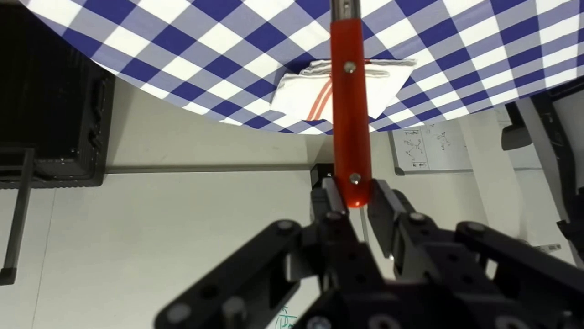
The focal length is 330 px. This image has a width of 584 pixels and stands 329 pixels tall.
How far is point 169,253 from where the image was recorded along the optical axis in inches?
46.13

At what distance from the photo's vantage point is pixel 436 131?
1.609 meters

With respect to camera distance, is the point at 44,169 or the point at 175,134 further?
the point at 175,134

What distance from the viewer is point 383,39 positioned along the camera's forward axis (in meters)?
0.459

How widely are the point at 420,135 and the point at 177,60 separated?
1371mm

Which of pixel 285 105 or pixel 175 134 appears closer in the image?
pixel 285 105

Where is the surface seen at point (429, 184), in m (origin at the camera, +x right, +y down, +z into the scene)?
(0.623, 0.090, 1.515)

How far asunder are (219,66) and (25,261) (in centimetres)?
106.9

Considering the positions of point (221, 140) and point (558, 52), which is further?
point (221, 140)

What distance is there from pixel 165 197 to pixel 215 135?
30.6cm

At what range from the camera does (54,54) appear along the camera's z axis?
3.460ft

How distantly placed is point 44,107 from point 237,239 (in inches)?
28.98

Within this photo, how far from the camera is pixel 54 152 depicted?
0.980 metres

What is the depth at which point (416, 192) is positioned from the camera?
4.882 ft

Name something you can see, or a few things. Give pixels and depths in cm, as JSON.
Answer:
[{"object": "whiteboard", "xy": [151, 228], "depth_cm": 119.0}, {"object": "spoon", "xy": [350, 105], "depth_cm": 16.2}]

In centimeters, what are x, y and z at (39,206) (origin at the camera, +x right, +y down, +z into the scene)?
(-86.2, 14.3, 114.5)

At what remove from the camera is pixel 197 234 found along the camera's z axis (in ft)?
3.971

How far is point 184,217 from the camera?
122.4cm
